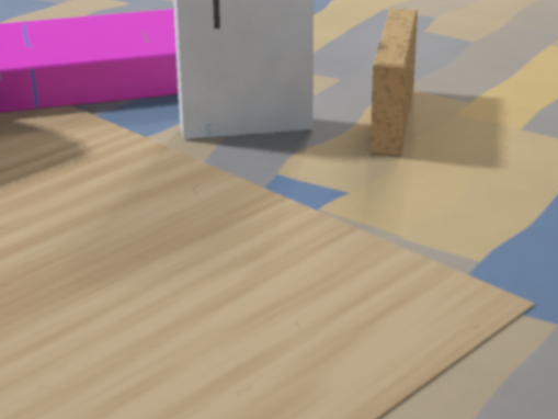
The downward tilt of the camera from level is 28°.
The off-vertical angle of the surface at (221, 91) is 0°.
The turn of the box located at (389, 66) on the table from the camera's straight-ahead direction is 10°.
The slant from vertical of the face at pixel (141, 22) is 90°.
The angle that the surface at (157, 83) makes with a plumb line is 0°.
